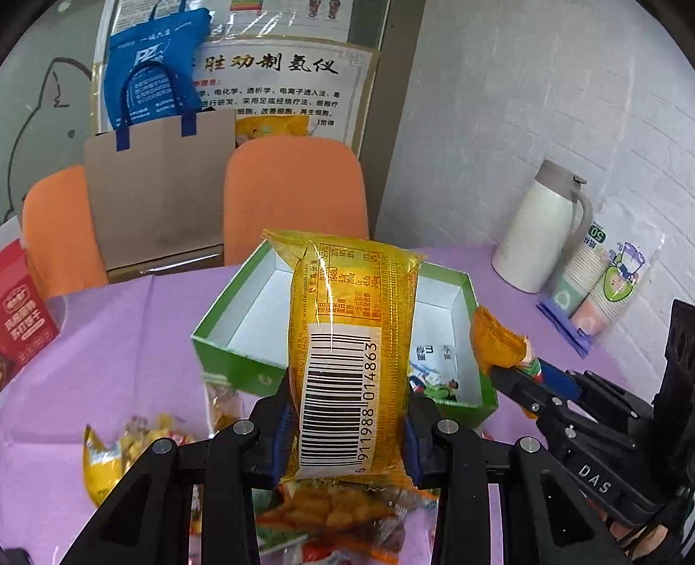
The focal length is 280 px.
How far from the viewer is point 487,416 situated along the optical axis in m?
0.21

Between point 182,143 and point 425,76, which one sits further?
point 425,76

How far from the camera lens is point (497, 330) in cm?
14.5

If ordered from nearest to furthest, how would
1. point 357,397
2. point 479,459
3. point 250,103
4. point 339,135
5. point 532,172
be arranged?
point 479,459 < point 357,397 < point 532,172 < point 250,103 < point 339,135

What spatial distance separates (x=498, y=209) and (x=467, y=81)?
394 millimetres

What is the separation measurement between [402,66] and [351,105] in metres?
0.25

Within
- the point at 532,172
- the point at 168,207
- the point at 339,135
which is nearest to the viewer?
the point at 532,172

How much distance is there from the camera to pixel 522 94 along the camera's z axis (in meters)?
0.46

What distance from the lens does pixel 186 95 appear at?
516mm

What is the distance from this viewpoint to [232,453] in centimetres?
6.0

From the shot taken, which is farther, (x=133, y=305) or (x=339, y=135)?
(x=339, y=135)

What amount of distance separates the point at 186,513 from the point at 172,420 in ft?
0.64

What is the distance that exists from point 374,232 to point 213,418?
1.12m

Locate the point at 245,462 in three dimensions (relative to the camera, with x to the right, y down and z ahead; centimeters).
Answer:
(-2.8, 4.8, 6.0)

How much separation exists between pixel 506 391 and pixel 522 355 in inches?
1.00

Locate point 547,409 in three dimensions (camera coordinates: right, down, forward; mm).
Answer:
(109, 66, 111)

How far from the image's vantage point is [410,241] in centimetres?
99.7

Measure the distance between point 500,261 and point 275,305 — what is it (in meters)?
0.43

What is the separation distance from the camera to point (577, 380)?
13.6 centimetres

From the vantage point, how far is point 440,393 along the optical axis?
247mm

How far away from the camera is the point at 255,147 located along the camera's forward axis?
0.57 m

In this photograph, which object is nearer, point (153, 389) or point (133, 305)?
point (153, 389)

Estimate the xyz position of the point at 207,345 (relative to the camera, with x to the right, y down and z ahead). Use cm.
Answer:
(-11.9, 5.2, 21.2)
